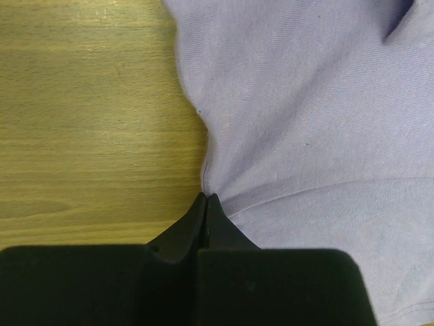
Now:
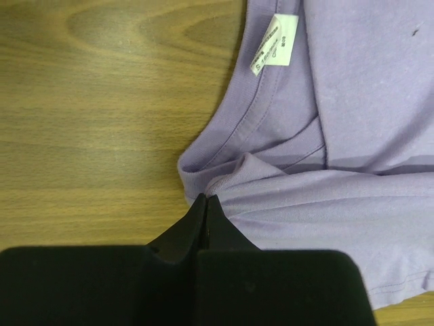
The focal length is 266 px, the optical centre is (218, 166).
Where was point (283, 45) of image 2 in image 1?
out of view
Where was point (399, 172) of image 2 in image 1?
out of view
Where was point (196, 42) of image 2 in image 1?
out of view
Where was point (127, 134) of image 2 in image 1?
out of view
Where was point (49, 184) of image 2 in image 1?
out of view
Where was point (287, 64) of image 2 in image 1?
out of view
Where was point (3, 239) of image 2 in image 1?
out of view
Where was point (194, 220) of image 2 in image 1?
on the gripper
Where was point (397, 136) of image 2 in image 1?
out of view
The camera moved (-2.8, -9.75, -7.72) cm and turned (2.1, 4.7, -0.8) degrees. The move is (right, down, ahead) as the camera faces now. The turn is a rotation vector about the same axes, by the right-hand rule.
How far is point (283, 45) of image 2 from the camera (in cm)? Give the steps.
Match in image 1: out of view, so can't triangulate
Estimated depth ≈ 14.2 cm
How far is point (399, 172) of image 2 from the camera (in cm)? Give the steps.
Match in image 1: out of view, so can't triangulate
Estimated depth ≈ 19.3 cm
